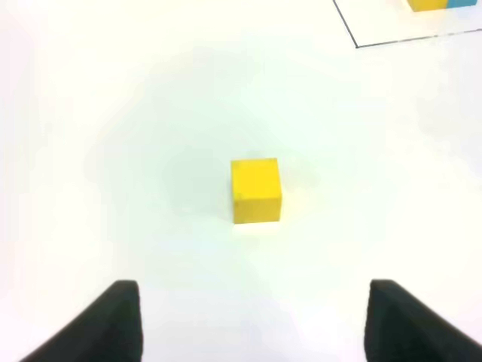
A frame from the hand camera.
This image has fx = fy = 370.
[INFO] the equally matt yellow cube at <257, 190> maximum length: 6 cm
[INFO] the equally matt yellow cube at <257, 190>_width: 4 cm
